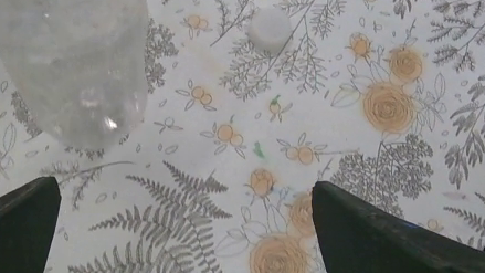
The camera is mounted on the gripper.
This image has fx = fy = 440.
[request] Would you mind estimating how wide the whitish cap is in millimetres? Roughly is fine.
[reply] I'd put it at 33 millimeters.
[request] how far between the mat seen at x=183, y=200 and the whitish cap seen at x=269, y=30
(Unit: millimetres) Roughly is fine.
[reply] roughly 143 millimeters
